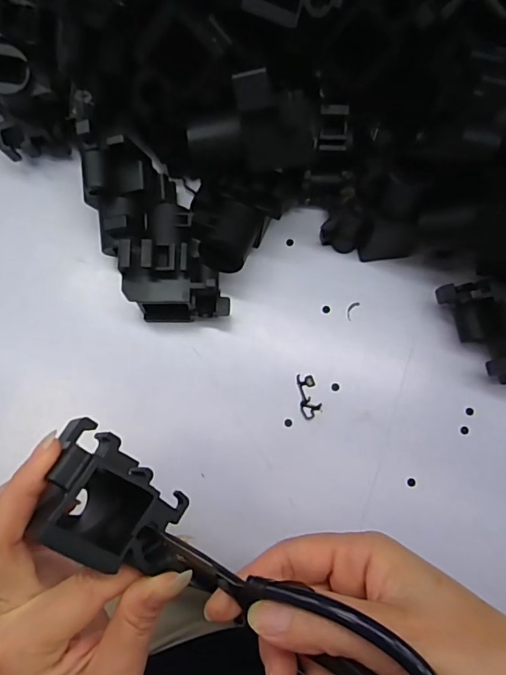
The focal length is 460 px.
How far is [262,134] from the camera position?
265 mm

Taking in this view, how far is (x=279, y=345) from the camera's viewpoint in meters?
0.317

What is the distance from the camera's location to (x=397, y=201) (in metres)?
0.287

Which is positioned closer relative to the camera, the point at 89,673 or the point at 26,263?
the point at 89,673

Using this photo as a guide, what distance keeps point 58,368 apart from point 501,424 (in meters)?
0.299

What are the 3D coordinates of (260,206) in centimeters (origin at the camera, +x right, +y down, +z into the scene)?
(0.5, -8.0, 28.9)

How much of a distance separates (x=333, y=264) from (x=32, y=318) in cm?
21.5

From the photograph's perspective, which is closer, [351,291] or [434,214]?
[434,214]

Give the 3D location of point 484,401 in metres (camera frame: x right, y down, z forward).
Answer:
(0.151, 0.043, 0.307)

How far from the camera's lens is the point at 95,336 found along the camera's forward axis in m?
0.322

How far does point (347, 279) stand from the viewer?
331 mm

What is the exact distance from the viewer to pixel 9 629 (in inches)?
6.90

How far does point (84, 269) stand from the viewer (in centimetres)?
32.8

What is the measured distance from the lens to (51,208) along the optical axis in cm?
33.2

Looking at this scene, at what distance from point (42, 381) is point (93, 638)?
0.178 meters

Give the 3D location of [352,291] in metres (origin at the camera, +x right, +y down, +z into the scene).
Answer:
(0.069, -0.031, 0.328)

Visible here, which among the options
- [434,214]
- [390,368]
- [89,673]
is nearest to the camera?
[89,673]

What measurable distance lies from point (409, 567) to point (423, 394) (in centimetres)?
14.7

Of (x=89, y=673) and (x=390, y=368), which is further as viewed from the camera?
(x=390, y=368)

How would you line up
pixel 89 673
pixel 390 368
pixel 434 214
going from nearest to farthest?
1. pixel 89 673
2. pixel 434 214
3. pixel 390 368

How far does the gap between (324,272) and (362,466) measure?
0.443 ft

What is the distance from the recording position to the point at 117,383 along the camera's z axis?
31.5cm

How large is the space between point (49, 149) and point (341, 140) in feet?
0.674
